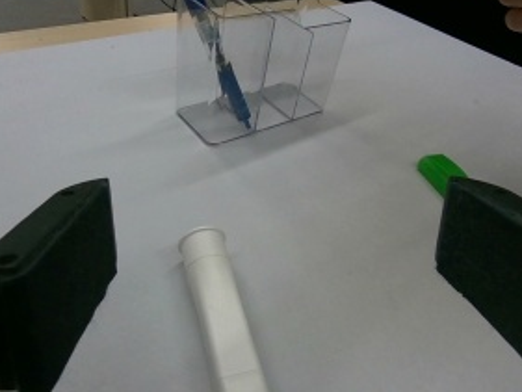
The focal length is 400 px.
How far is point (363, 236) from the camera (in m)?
0.264
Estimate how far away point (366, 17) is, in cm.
60.2
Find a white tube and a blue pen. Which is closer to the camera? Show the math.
White tube: pixel (234, 368), depth ≈ 17.0 cm
Blue pen: pixel (223, 78), depth ≈ 27.8 cm
Depths: 17.0 < 27.8
Closer to the camera: white tube
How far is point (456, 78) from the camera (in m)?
0.475
